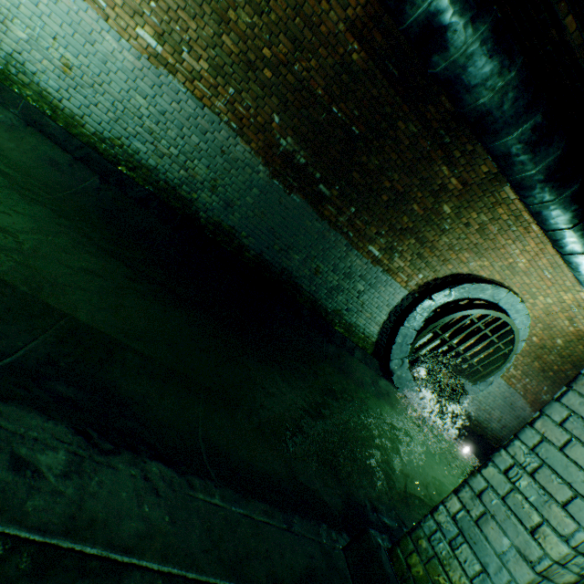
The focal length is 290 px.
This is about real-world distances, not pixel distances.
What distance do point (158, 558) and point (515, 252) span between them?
7.02 m

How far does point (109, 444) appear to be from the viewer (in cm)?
138

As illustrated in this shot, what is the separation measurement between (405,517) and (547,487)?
2497 mm

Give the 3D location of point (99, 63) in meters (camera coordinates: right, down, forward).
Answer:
(-2.80, -3.31, 4.23)

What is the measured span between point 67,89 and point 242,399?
507 cm

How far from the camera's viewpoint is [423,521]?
66.0 inches

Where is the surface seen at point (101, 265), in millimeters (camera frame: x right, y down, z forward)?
(-2272, -311, 3486)

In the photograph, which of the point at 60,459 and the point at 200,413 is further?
the point at 200,413

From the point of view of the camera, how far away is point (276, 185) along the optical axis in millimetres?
5230

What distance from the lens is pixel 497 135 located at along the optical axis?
10.2 ft

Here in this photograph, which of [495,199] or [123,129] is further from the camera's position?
[495,199]

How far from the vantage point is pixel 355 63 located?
424 centimetres

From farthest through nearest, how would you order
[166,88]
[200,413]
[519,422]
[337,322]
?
[519,422]
[337,322]
[166,88]
[200,413]

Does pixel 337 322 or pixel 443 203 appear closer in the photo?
pixel 443 203

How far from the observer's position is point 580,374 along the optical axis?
59.0 inches

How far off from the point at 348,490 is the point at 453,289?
4.87 meters

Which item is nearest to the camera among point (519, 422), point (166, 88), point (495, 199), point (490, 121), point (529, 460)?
point (529, 460)

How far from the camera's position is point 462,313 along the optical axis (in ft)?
20.4

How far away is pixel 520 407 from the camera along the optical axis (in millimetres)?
8570

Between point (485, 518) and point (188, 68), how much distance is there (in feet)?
19.5

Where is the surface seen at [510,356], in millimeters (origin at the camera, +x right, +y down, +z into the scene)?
(5160, 1519, 6895)

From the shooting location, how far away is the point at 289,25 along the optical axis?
4113mm

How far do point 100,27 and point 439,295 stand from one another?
7.30 m
